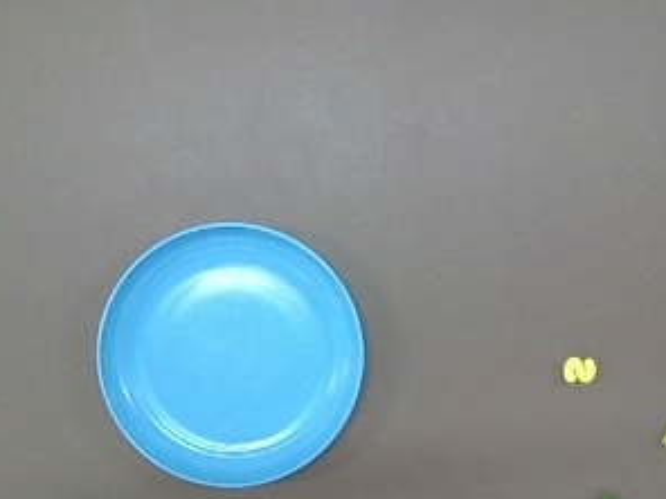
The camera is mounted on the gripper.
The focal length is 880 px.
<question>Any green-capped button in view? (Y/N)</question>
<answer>N</answer>
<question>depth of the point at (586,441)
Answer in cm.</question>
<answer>67.2 centimetres</answer>
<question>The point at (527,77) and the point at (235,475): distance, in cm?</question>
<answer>37.7 centimetres</answer>
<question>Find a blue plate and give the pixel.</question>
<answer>(228,356)</answer>
